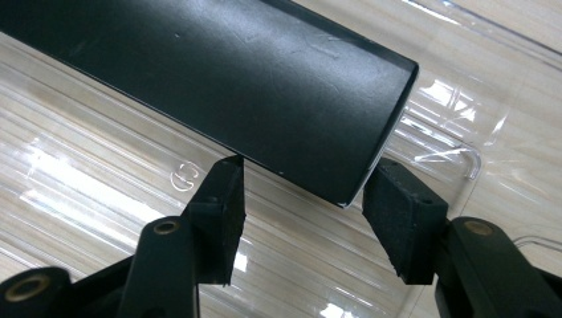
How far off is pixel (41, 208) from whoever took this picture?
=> 0.147 m
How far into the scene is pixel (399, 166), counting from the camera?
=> 0.093 m
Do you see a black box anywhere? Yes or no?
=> Yes
